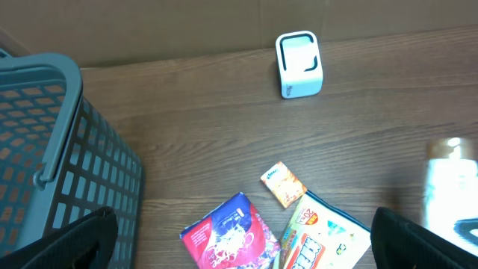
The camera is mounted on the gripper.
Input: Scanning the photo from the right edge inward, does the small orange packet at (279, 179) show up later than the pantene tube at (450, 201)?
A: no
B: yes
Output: B
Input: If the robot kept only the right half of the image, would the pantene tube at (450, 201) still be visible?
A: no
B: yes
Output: B
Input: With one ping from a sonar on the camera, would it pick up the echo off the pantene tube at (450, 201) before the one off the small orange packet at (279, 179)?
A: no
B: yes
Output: B
